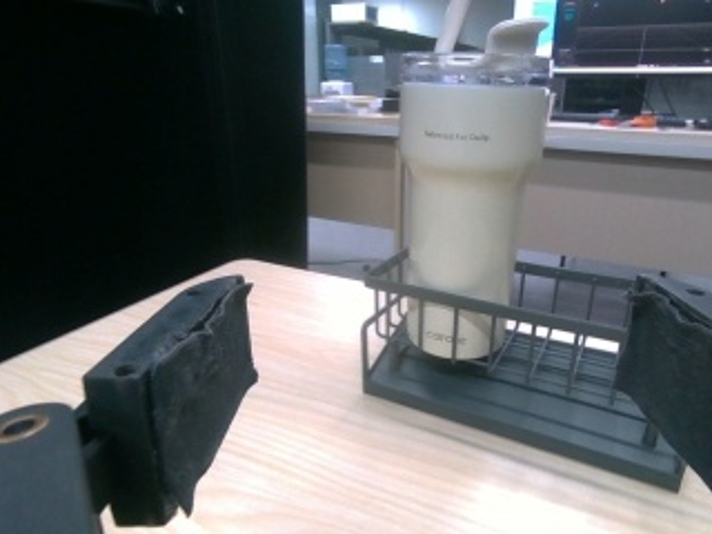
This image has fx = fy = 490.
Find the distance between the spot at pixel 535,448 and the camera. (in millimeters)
It's roughly 330 mm from the lens.
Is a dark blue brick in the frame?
No.
